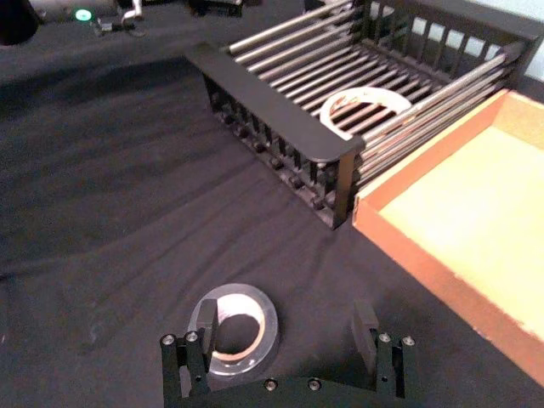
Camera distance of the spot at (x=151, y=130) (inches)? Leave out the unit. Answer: 15.8
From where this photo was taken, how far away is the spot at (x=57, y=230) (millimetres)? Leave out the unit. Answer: 318
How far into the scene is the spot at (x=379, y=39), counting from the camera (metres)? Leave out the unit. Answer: 0.428
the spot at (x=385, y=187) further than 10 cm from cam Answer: Yes
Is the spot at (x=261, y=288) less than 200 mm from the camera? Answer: No
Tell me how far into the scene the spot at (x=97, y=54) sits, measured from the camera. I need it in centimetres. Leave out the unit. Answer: 55.0
